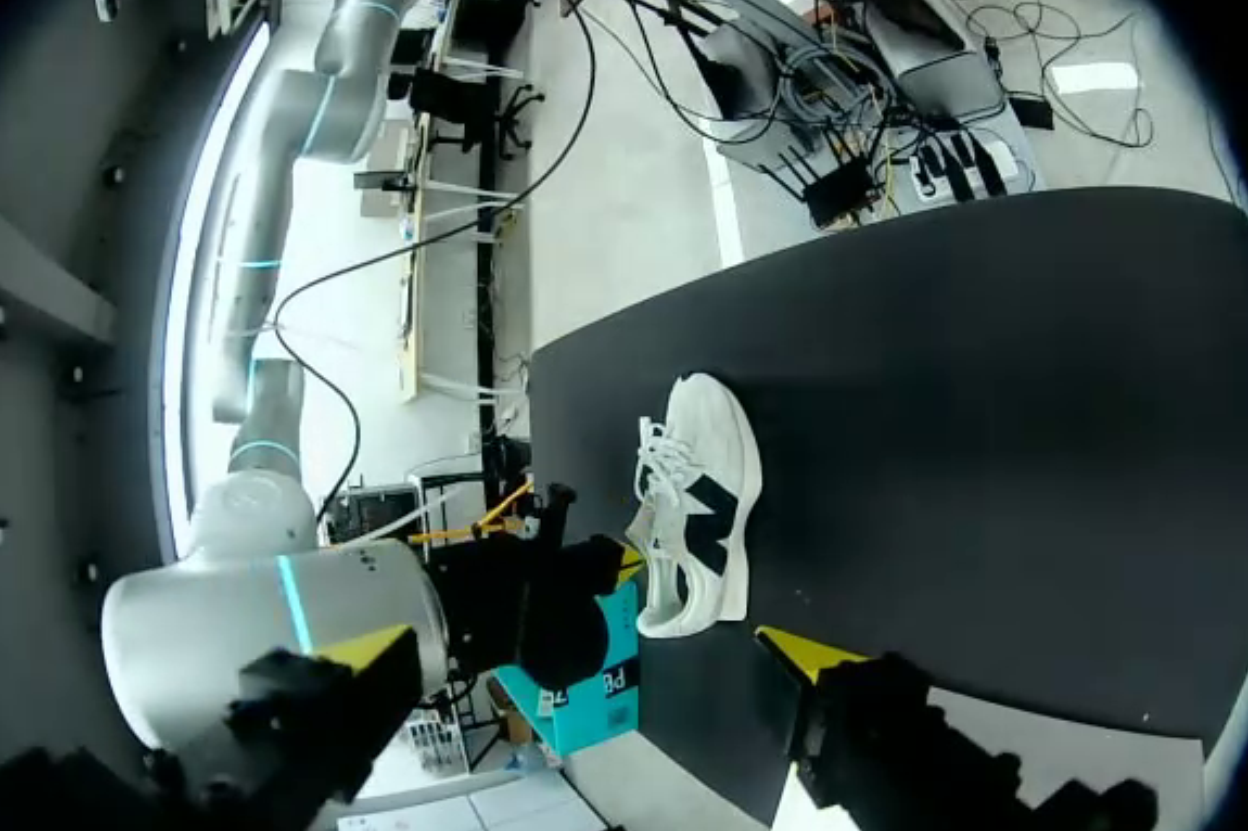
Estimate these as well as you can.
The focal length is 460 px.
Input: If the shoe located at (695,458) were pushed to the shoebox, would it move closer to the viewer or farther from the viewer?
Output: farther
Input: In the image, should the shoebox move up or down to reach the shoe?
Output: up
